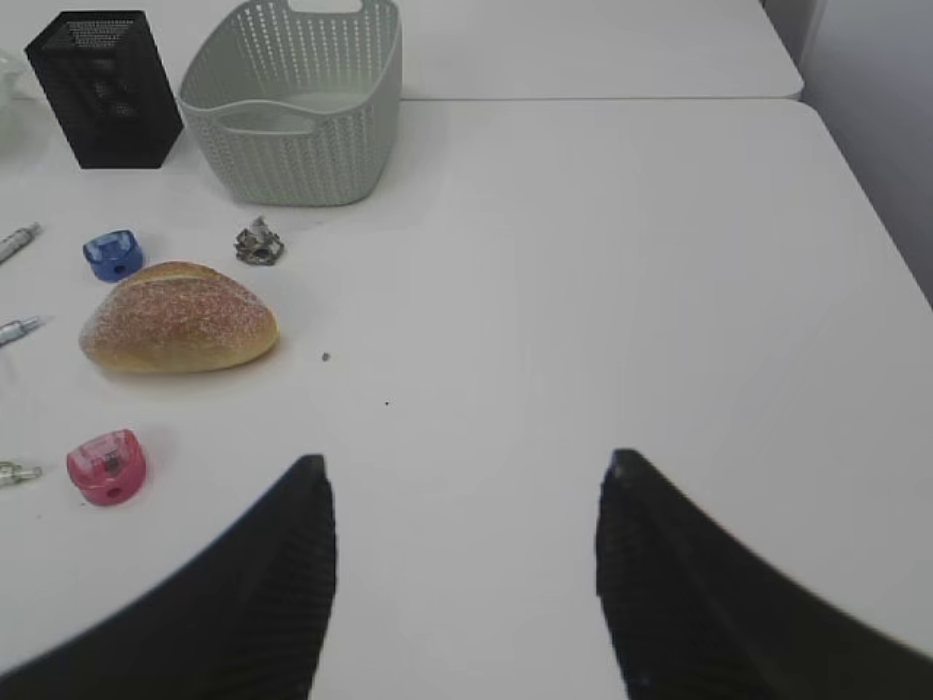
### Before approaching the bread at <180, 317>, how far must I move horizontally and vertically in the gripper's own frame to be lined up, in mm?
To line the gripper up with the bread at <180, 317> in its own frame, it should move 160 mm left and 98 mm down.

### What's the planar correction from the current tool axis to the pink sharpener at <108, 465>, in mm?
Move the gripper 191 mm left and 164 mm down.

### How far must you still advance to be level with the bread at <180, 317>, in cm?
29.0 cm in the pointing direction.

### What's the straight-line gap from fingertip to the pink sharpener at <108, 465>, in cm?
Roughly 34.5 cm.

